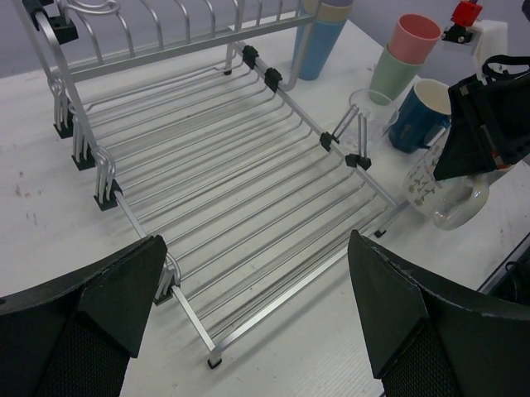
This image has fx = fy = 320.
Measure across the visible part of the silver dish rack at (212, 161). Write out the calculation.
True span ≈ 32.6 cm
Opposite edges: (94, 194), (294, 84)
Apparent span = √((294 - 94)² + (194 - 84)²) = 228 px
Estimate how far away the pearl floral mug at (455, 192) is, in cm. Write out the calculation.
True span ≈ 10.1 cm
Opposite edges: (421, 158), (476, 213)
Apparent span = √((476 - 421)² + (213 - 158)²) = 78 px
Distance = focal length × true span / apparent span = 320 × 10.1 / 78 = 41.4 cm
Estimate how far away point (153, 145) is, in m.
0.510
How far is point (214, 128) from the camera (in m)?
0.552
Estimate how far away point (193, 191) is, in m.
0.476
